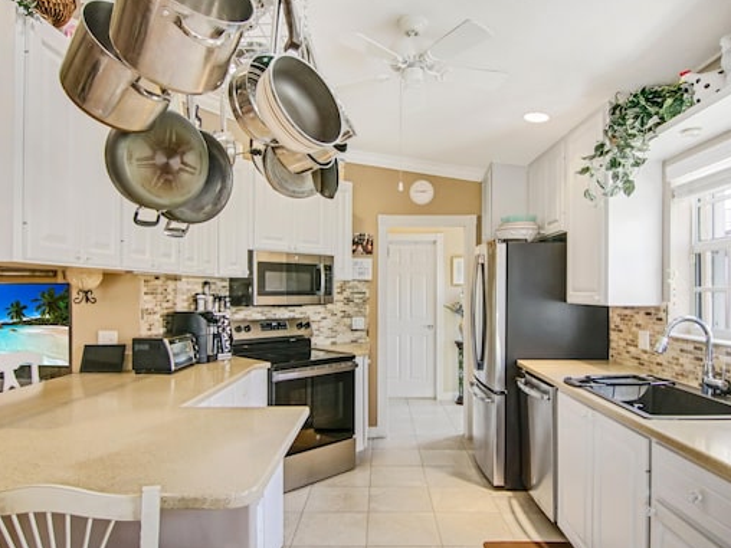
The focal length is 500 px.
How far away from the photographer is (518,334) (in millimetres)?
3263

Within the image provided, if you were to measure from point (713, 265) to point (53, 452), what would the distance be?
9.30ft

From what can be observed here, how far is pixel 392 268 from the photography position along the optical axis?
6.13 metres

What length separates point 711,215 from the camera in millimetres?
2422

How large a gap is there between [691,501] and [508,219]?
99.4 inches

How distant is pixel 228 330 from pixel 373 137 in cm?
181

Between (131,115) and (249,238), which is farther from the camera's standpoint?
(249,238)

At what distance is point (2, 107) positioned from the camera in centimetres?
169

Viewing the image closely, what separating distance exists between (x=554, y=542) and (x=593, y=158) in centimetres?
203

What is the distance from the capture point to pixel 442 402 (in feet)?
19.3

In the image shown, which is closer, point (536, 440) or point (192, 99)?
point (192, 99)

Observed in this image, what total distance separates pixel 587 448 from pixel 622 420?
1.37 feet

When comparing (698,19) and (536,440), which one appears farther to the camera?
(536,440)

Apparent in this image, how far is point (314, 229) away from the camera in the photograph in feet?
12.6

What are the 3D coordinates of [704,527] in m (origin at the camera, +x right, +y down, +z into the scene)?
(0.98, 0.73, 1.40)

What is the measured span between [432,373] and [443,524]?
329cm

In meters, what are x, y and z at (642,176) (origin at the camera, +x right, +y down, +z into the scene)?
(1.48, -0.52, 2.61)

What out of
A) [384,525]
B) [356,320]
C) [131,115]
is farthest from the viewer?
[356,320]

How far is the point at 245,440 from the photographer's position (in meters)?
1.48

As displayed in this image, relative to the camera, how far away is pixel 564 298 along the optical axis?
10.7 ft

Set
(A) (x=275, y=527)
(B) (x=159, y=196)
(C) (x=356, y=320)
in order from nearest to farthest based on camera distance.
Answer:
1. (B) (x=159, y=196)
2. (A) (x=275, y=527)
3. (C) (x=356, y=320)

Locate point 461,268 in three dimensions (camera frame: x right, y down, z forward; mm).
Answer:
(1172, -71, 6067)

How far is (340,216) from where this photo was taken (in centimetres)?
400
